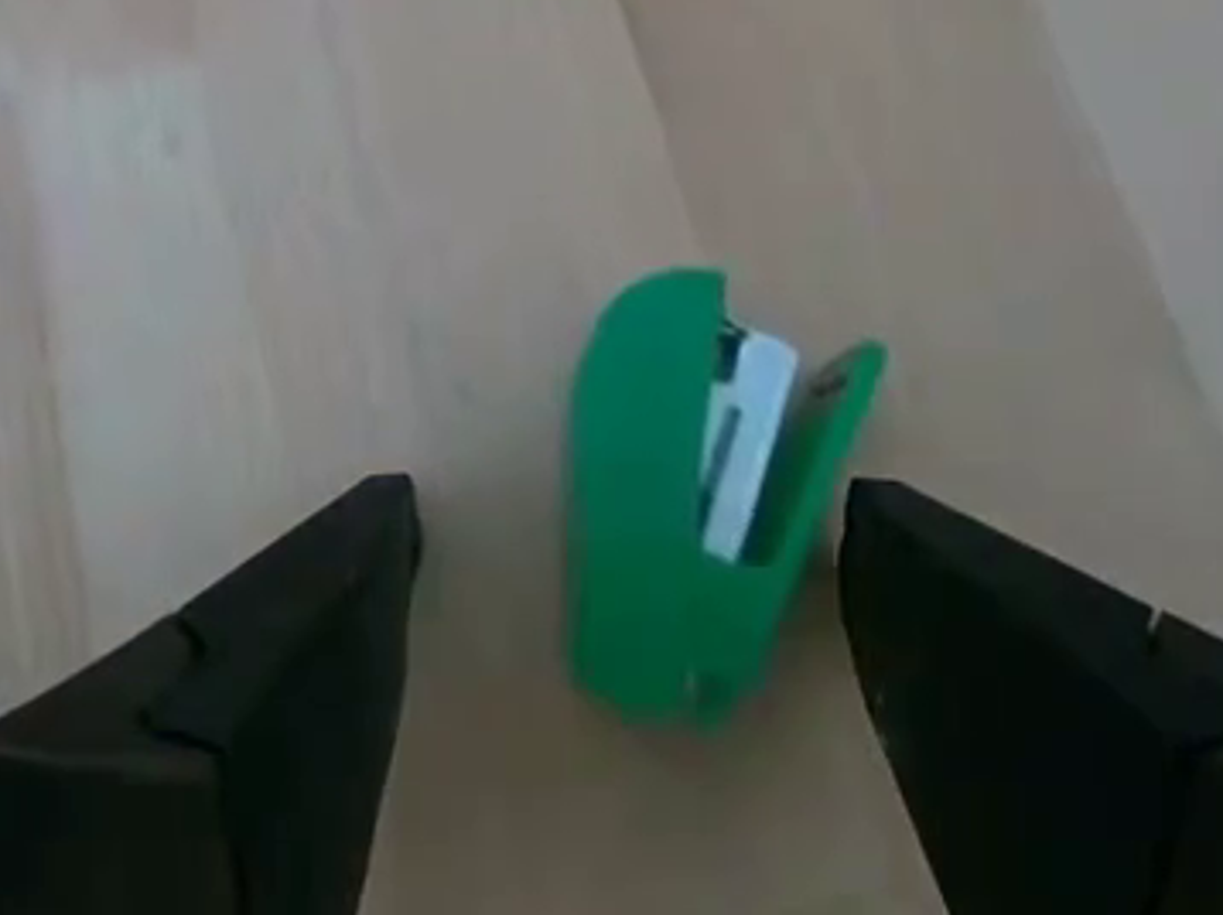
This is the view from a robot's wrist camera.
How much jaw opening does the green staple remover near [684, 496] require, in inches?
0.9
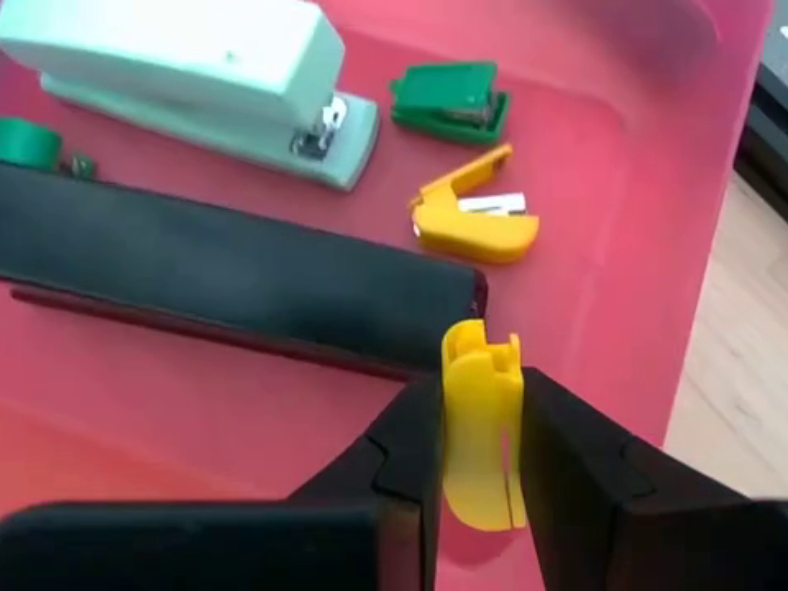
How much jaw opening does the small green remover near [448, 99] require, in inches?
1.0
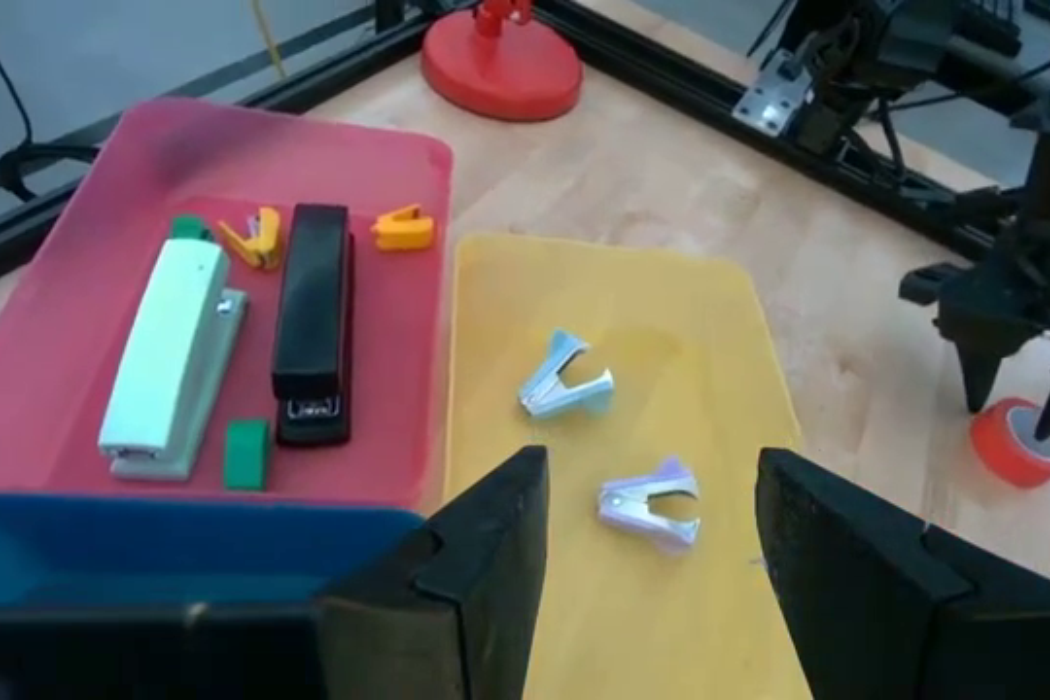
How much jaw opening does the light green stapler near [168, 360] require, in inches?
1.9
